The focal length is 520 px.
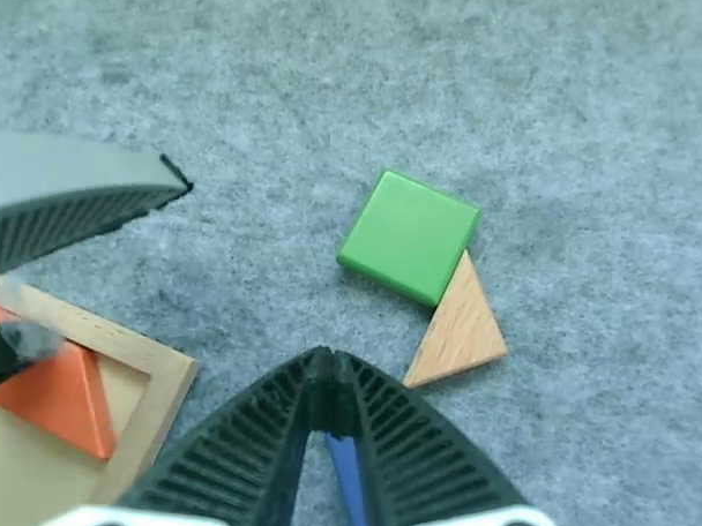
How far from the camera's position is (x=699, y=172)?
0.570 ft

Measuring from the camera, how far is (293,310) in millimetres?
172

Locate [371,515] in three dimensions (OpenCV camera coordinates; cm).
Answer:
(0.3, 4.3, 8.8)

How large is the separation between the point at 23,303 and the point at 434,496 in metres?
0.152

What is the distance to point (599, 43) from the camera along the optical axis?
190 millimetres

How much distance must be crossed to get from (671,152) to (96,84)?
0.688ft

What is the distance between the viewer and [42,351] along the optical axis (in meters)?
0.164

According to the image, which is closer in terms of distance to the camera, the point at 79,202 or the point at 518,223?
the point at 79,202

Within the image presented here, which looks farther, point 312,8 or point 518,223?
point 312,8

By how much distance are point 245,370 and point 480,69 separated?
13.5cm

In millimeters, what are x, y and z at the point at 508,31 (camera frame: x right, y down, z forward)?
(59, -86, 194)

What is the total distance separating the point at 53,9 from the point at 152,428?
0.561ft

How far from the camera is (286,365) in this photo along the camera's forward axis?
115mm

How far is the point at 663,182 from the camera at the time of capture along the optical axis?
0.174m

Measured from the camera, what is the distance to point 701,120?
0.587ft

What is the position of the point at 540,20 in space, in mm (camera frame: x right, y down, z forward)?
(71, -91, 194)

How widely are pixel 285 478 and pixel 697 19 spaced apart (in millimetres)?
215

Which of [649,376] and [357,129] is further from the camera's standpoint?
[357,129]

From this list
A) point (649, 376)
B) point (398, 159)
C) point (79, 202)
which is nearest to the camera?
point (79, 202)

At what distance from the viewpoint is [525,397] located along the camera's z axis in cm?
15.9

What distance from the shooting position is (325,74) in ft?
0.639

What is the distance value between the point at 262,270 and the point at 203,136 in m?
0.056

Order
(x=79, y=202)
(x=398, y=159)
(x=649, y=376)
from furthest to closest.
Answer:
1. (x=398, y=159)
2. (x=649, y=376)
3. (x=79, y=202)
